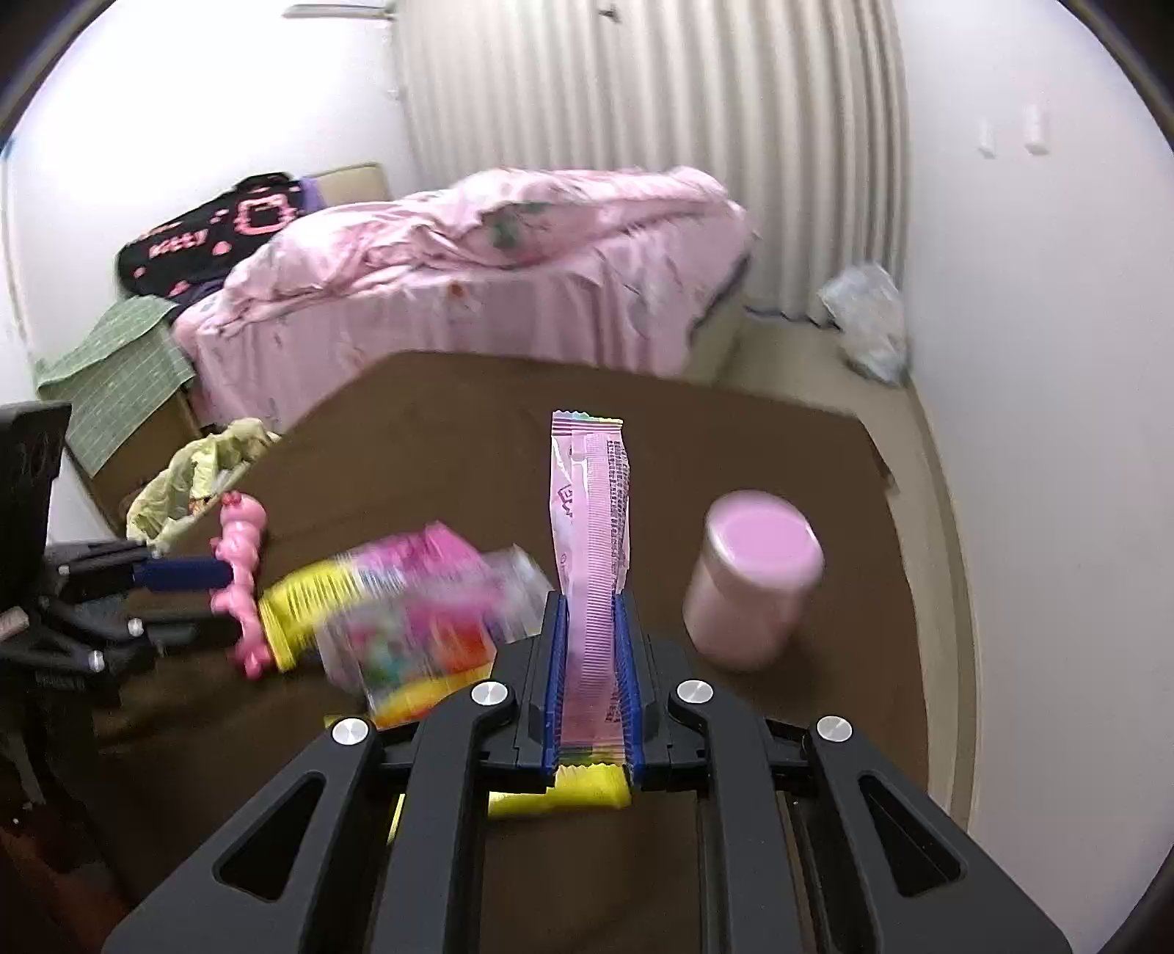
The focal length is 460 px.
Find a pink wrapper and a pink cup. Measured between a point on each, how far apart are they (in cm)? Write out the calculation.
Pink wrapper: at (588, 459), depth ≈ 14.5 cm
Pink cup: at (760, 564), depth ≈ 17.4 cm
Difference in the image plane ≈ 8.0 cm
Depth difference = 17.4 − 14.5 = 2.9 cm
Straight-line distance = √(difference in the image plane² + depth difference²) = √(8.0² + 2.9²) = 8.5 cm
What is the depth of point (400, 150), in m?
2.09
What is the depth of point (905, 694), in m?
0.18
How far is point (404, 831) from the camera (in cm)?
4.5
